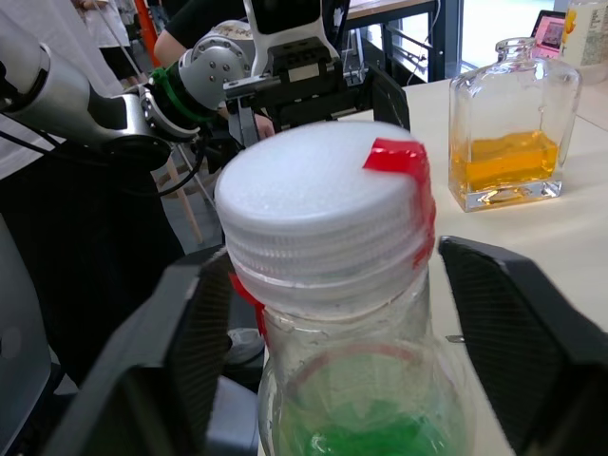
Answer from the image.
Query: Report the depth value at the white cap seen at (323, 205). Report lengths in cm. Number only.
Result: 6.2
Query: Depth estimate for the square bottle seen at (513, 124), please. Report lengths in cm. Number only.
Result: 32.3
Query: Can you see whether the spot at (184, 283) or the spot at (481, 160) is farther from the camera?
Result: spot at (481, 160)
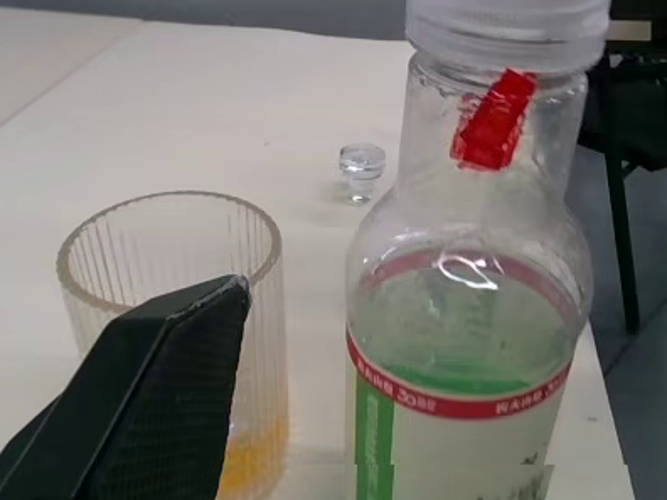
Query: Report the depth value at the spot at (187, 260). Report lengths in cm. Number only.
Result: 24.6
Query: Depth estimate for the spot at (219, 310), please. Report lengths in cm. Number only.
Result: 9.0
Query: Can you see whether the spot at (521, 482) or the spot at (553, 251) is farther from the camera?
Result: spot at (521, 482)
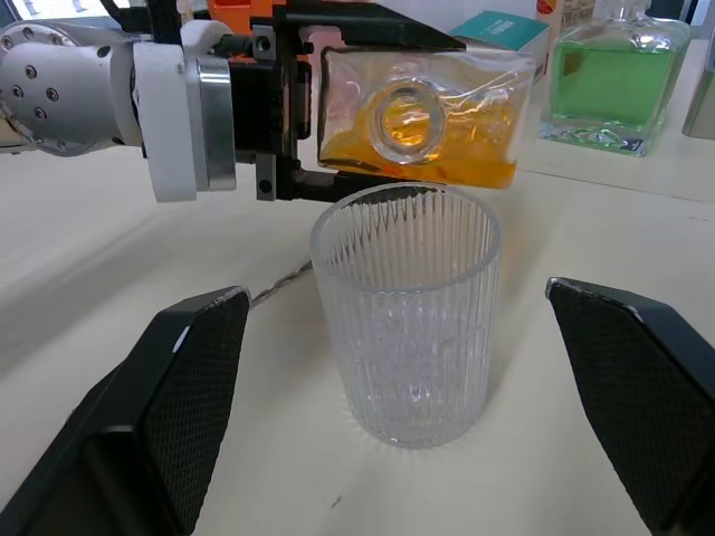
Query: Report the depth value at the spot at (683, 122). Report lengths in cm. Number only.
Result: 39.1
Query: Depth estimate for the spot at (473, 68), please. Report lengths in cm. Number only.
Result: 17.4
Query: Can you see whether the spot at (216, 407) or the spot at (435, 444) is farther from the camera?
Result: spot at (435, 444)
